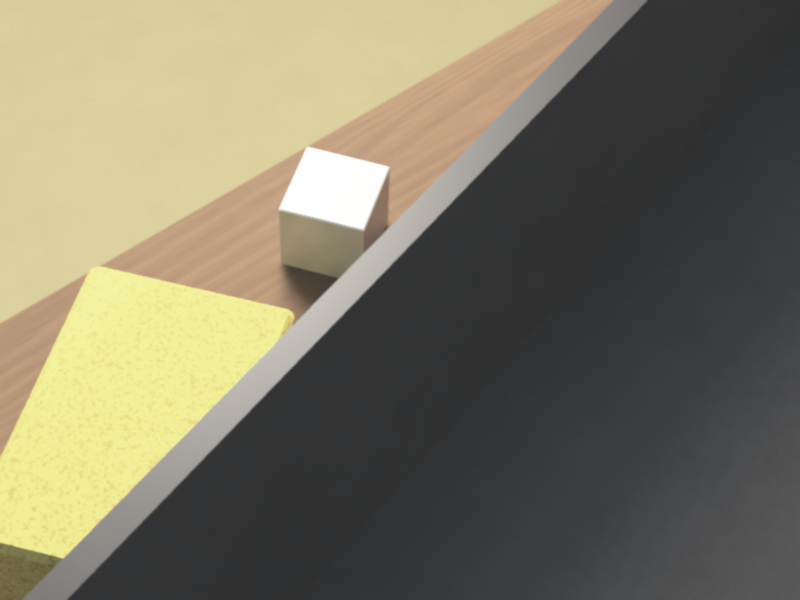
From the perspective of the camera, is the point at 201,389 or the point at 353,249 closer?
the point at 201,389

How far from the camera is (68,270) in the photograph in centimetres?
136.1

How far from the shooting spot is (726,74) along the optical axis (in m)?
0.62

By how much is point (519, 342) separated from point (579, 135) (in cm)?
8.3

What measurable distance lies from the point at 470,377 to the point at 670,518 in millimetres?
74

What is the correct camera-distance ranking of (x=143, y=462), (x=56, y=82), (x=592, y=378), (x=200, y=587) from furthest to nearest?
1. (x=56, y=82)
2. (x=592, y=378)
3. (x=143, y=462)
4. (x=200, y=587)

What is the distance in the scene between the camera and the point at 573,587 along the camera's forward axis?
0.52 m

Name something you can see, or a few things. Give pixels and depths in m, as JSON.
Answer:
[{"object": "cube", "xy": [332, 212], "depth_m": 0.575}]

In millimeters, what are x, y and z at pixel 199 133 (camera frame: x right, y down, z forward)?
(-164, -136, 1451)

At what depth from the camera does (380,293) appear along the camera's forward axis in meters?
0.45

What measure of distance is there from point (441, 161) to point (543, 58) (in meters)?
0.07

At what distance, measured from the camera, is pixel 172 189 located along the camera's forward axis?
141.3 cm

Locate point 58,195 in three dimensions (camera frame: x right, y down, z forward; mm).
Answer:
(-270, -83, 1406)

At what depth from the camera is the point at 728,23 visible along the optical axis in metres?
0.59

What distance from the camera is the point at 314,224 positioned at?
0.58m

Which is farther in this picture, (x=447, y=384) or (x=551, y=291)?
(x=551, y=291)

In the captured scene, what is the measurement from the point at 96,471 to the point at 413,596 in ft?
0.33

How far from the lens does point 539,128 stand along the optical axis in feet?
1.59
